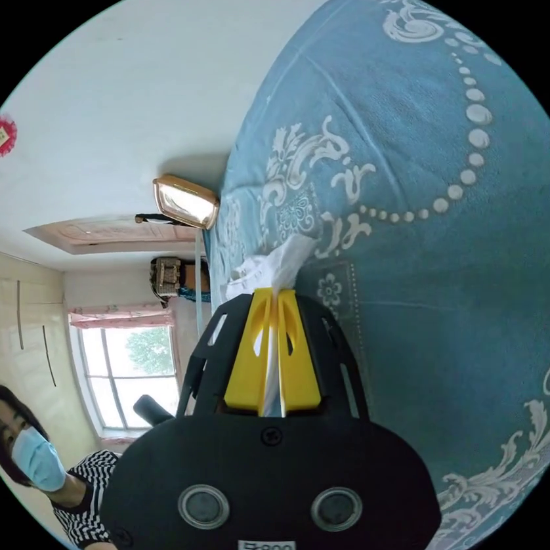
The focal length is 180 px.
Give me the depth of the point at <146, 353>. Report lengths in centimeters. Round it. 325 cm
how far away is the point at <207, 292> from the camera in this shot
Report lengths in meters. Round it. 3.06 m
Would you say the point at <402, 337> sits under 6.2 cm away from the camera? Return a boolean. false
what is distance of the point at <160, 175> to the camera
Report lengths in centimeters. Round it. 89 cm
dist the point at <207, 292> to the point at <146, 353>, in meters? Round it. 2.22 m
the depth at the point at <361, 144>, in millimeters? 176 mm
